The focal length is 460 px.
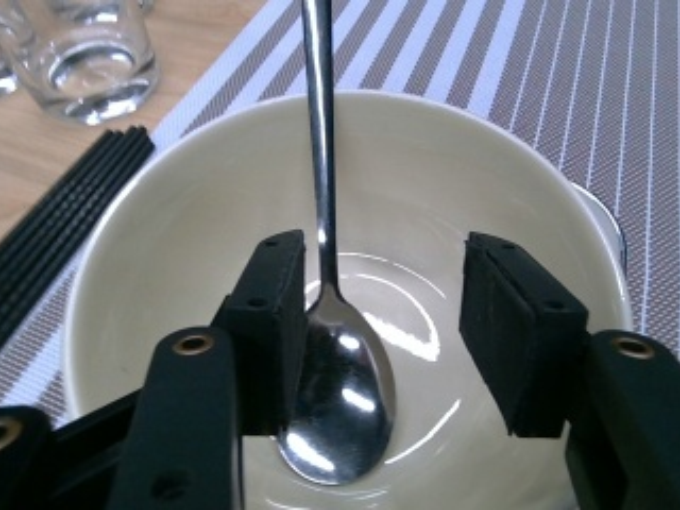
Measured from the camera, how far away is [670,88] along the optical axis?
0.235 meters

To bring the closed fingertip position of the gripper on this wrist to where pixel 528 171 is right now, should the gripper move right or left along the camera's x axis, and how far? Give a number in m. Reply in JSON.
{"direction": "right", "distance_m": 0.038}

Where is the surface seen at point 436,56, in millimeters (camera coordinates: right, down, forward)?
(54, -110, 254)

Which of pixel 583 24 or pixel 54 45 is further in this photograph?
pixel 583 24

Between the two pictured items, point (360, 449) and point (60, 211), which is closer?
point (360, 449)

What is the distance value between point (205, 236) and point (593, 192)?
6.46 inches

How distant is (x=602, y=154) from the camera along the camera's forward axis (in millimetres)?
211

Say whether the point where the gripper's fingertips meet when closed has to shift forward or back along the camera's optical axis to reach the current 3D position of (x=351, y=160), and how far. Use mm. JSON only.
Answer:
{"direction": "forward", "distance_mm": 31}

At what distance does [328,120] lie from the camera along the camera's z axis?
0.433ft

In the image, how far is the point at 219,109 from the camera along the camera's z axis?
0.235 meters

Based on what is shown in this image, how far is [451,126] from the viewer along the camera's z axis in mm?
129

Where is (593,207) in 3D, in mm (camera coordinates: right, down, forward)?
(96, -18, 171)

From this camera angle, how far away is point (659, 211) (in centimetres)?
19.2

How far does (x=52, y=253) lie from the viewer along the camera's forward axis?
18.7 cm

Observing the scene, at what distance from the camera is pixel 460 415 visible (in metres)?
0.146

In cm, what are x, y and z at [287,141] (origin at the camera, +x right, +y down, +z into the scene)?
(-1.5, -3.3, 13.6)

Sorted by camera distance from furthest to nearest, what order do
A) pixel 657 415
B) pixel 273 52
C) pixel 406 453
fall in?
pixel 273 52 → pixel 406 453 → pixel 657 415

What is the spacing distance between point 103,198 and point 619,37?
28.7cm

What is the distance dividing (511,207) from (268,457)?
0.095 m

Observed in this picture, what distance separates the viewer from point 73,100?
0.729 ft

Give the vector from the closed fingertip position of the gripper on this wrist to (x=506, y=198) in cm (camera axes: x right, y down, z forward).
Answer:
(3.5, -2.2, 1.4)

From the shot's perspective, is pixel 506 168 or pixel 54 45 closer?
pixel 506 168

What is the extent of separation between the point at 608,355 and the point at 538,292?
1.4cm

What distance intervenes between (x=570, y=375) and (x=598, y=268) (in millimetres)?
42

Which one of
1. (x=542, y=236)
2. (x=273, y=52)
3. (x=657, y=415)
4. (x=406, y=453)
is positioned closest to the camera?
(x=657, y=415)

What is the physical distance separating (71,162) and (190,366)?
0.643 feet

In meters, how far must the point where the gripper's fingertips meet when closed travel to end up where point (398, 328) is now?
0.054
